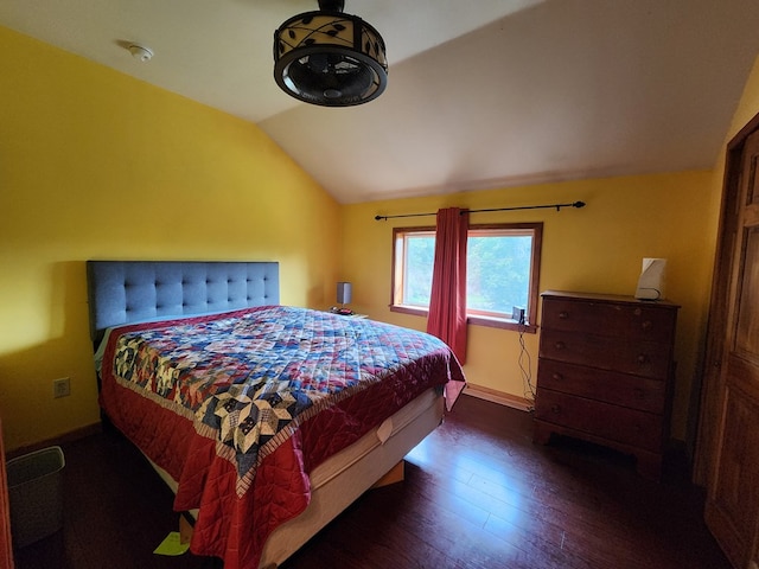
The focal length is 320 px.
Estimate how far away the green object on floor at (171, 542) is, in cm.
142.0
